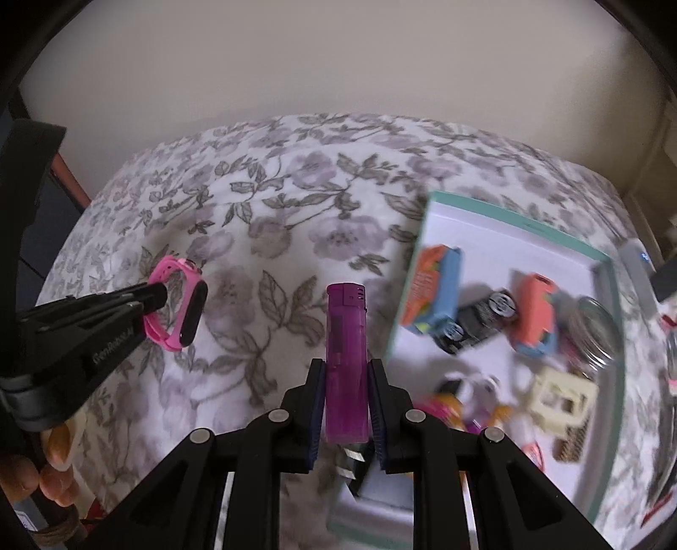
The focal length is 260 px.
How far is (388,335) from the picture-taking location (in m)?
0.20

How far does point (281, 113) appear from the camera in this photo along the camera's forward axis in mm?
409

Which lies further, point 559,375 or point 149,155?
point 149,155

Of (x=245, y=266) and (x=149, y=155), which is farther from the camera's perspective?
(x=149, y=155)

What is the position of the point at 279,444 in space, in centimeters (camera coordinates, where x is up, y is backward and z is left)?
(-4.6, -7.0, 2.0)

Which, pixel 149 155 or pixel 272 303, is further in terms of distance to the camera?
pixel 149 155

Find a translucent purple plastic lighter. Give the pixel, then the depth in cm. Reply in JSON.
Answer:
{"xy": [344, 343], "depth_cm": 12.2}

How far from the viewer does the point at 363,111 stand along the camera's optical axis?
37.2cm

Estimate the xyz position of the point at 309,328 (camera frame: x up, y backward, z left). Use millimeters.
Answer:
(-25, -209, 27)

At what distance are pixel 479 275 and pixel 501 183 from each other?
15.9 cm

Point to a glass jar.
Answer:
[592, 334]

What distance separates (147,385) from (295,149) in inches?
14.24

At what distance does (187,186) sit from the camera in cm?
34.0

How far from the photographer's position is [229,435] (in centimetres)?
7.2

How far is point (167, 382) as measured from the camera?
19.8 cm

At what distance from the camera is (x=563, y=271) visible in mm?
200

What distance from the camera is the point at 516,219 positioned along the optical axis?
0.684ft

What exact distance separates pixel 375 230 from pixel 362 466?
0.20 m

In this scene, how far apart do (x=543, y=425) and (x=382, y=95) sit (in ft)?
1.61
